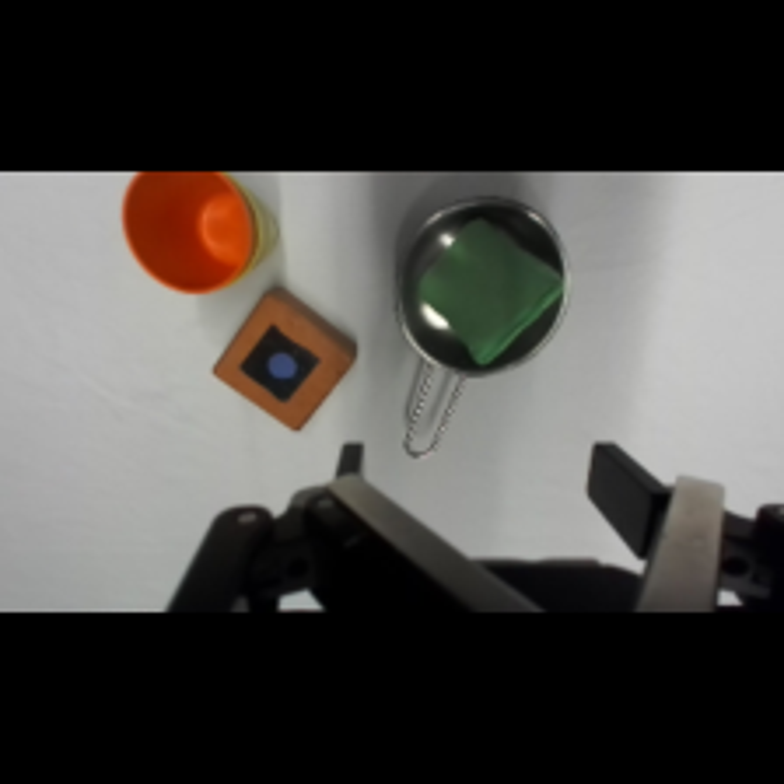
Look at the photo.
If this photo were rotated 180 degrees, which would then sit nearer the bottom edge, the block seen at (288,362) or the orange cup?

the orange cup

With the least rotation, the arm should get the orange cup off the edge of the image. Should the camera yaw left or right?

right

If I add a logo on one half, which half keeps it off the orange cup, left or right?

right

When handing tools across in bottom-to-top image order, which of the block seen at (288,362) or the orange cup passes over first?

the block

